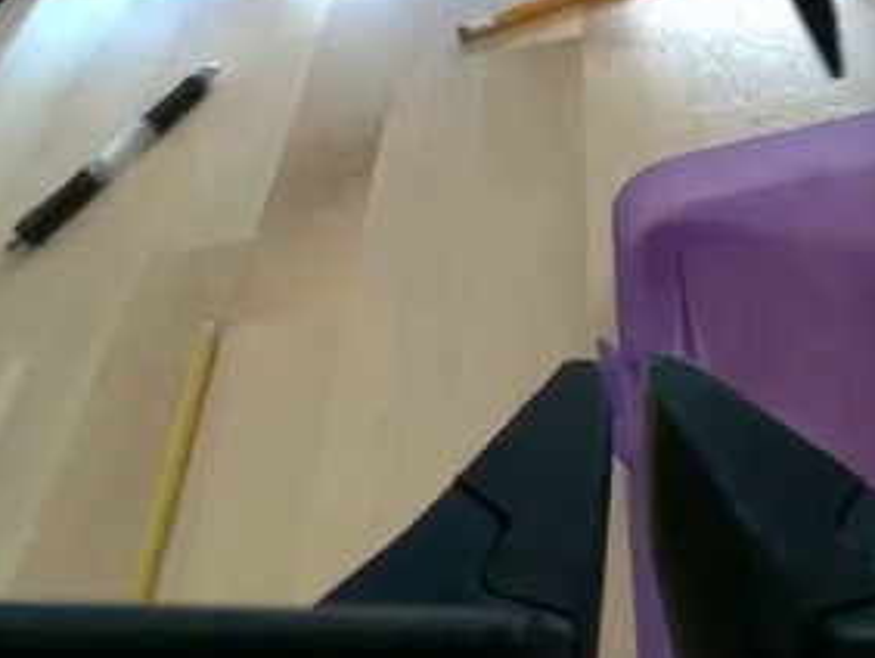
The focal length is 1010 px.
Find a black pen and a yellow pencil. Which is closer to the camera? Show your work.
Black pen: pixel (48, 215), depth: about 45.3 cm
Yellow pencil: pixel (181, 442), depth: about 34.5 cm
Compare the depths: 34.5 < 45.3
Closer to the camera: yellow pencil
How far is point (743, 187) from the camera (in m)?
0.384
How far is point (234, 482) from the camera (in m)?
0.331
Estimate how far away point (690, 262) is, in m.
0.362
